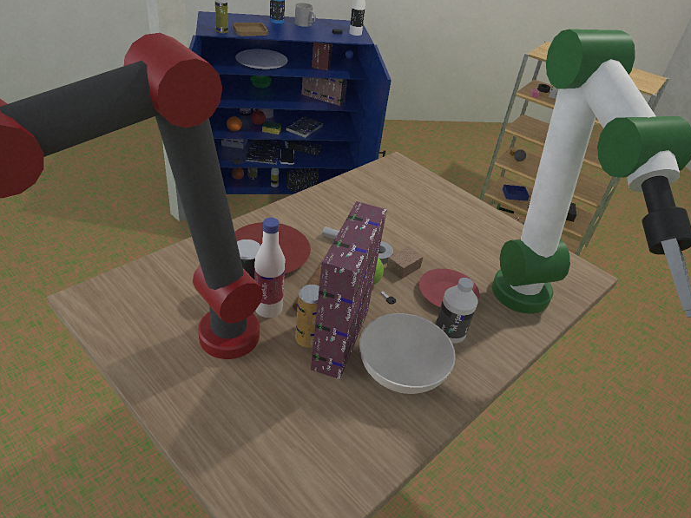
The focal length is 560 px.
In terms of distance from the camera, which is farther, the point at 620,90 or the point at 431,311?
the point at 431,311

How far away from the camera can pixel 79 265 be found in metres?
2.451

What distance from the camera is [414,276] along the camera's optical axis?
1348mm

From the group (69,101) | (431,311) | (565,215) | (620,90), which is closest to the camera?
(69,101)

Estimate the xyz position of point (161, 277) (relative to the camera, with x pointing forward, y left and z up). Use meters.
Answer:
(1.254, 0.410, -0.041)

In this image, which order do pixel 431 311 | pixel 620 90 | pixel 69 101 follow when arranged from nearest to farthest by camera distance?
pixel 69 101 < pixel 620 90 < pixel 431 311

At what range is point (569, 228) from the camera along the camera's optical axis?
2.734 m

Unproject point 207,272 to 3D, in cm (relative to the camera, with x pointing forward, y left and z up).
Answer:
(97.8, 24.1, -2.3)

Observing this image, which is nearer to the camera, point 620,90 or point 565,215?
point 620,90

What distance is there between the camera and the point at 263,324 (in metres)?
1.177

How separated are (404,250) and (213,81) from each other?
0.737 m

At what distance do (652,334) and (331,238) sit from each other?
71.70 inches

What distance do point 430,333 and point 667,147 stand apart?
544 millimetres

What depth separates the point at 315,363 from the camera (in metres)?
1.084

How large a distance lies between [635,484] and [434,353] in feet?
4.166

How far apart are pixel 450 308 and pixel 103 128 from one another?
727 millimetres

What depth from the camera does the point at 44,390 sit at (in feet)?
6.422

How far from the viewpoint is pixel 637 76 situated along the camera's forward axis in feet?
7.727

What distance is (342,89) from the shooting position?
2758mm

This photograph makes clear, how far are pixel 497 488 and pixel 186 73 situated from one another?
1676 mm

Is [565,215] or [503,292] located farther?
[503,292]

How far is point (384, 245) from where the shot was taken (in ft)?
4.577

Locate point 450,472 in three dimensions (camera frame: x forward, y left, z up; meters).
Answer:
(1.881, -0.351, -0.716)
